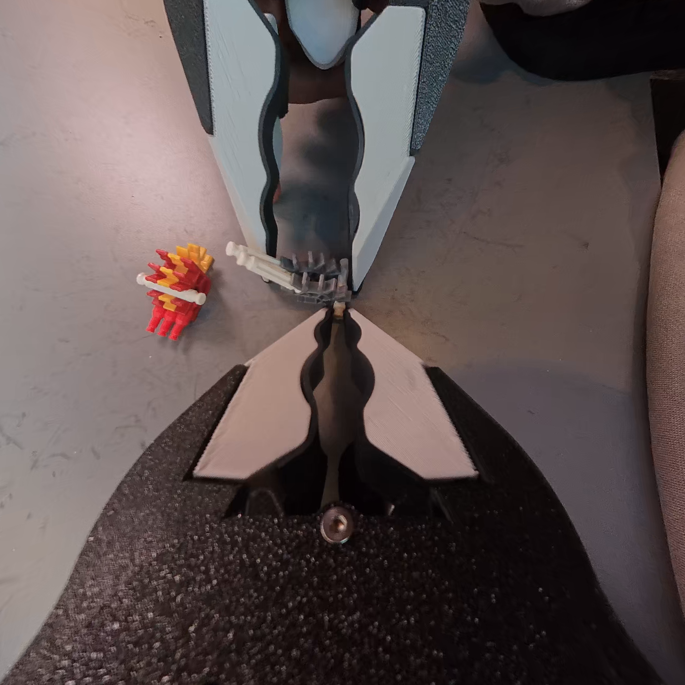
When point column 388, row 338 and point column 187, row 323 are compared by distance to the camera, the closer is point column 388, row 338.
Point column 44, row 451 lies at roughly 13.5 centimeters from the camera.
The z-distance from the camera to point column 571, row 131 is 19.0 centimeters.
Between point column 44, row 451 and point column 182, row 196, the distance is 15.0 centimeters.
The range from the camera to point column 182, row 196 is 17.2 centimeters.
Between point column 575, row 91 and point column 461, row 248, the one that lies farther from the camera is point column 575, row 91.
